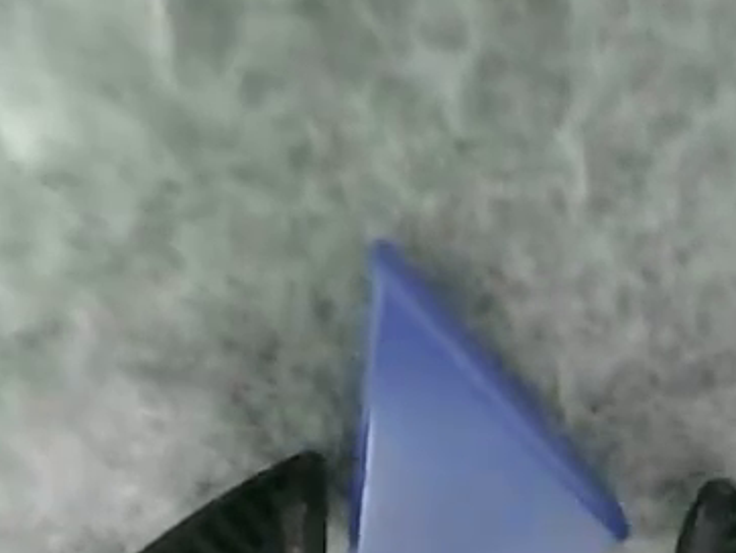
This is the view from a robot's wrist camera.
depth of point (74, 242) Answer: Close to 10.7 centimeters.
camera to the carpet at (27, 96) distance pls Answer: Depth: 10.0 centimeters.
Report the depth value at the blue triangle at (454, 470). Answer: About 11.0 centimeters.
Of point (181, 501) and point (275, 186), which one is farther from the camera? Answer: My answer is point (181, 501).
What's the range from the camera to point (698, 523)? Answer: Somewhere near 10.8 centimeters.
